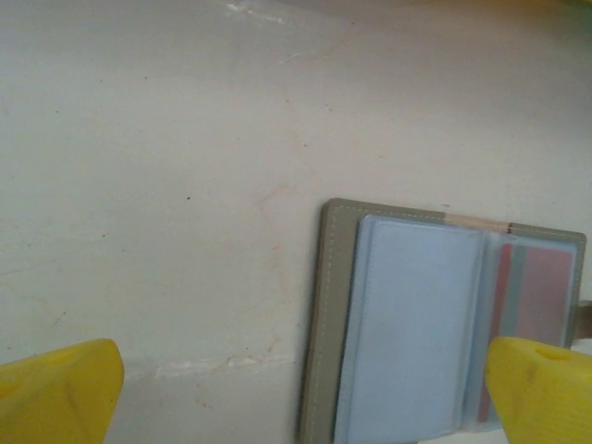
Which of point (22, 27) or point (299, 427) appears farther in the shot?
point (299, 427)

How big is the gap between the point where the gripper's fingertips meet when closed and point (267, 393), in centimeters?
5.7

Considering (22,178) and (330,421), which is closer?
(22,178)

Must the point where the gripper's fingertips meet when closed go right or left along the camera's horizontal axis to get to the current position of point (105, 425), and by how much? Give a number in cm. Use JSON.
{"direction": "left", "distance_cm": 4.8}

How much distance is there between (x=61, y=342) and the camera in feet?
0.373

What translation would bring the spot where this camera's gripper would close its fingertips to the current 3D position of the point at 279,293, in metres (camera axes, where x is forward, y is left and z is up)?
(0.046, 0.008, 0.007)

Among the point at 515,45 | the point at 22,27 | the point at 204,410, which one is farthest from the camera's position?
the point at 515,45

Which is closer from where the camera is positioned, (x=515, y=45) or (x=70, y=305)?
(x=70, y=305)

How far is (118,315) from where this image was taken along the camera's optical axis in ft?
0.391

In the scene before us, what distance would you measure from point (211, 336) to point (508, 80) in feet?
0.584

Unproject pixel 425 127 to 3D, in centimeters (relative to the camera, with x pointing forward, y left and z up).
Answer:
(15.8, -5.6, 4.1)

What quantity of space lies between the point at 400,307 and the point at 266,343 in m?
0.060

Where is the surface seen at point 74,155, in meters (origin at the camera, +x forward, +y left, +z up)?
(0.112, 0.069, 0.020)

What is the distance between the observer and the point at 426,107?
0.158 meters

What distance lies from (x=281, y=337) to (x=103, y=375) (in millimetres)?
68

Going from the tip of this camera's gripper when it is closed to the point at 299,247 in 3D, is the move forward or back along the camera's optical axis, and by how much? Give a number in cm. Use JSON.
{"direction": "forward", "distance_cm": 4.7}

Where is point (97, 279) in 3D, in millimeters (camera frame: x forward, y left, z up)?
(116, 64, -19)

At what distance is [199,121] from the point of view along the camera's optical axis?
0.408 feet

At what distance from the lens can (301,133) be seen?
13.8 centimetres

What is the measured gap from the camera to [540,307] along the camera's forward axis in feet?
0.603

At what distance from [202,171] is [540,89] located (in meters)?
0.174

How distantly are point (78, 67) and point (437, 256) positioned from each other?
0.501 ft

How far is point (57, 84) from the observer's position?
4.29 inches

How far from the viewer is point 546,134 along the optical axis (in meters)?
0.186

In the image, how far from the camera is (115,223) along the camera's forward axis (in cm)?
11.7

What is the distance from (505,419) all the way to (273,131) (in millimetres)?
110

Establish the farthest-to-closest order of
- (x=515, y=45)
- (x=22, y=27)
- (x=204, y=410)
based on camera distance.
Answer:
1. (x=515, y=45)
2. (x=204, y=410)
3. (x=22, y=27)
